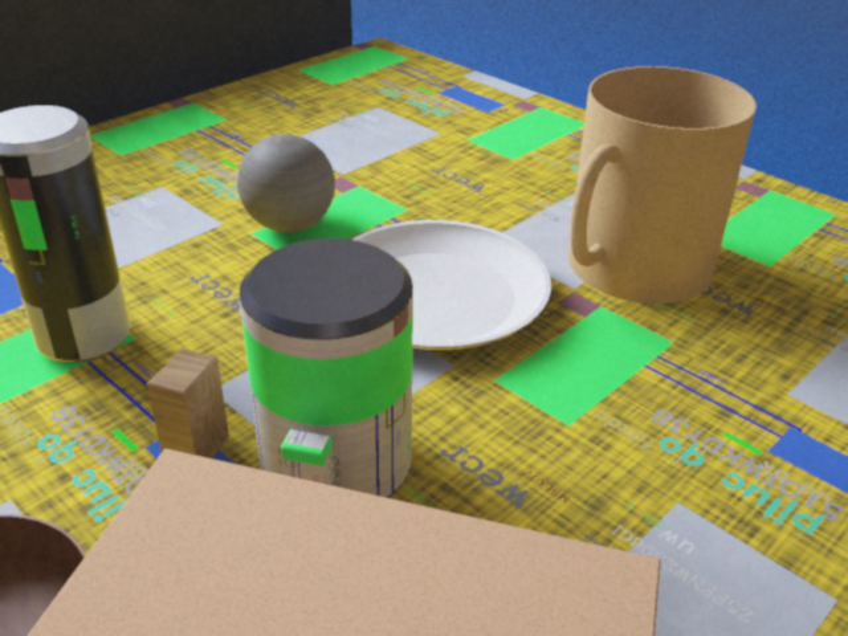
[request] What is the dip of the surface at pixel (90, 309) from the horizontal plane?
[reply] 90°
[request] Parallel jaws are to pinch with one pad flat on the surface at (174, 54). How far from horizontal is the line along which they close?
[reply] 0°
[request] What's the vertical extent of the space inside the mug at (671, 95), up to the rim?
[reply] 0.114 m
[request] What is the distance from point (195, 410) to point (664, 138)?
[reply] 0.291 m
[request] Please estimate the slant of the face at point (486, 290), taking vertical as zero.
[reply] 90°
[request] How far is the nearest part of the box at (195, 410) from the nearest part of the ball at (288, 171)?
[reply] 0.177 m
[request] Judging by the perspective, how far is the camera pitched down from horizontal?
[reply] 36°
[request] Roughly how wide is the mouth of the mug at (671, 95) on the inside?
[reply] 0.095 m
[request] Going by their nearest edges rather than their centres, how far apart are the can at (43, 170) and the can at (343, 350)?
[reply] 0.120 m
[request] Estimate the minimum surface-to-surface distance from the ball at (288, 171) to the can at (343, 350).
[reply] 0.169 m
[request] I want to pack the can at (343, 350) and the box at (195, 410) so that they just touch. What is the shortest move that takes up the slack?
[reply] 0.022 m
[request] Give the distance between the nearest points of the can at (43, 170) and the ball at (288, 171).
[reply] 0.110 m
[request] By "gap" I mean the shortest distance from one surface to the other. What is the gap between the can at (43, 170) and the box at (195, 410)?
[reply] 0.083 m
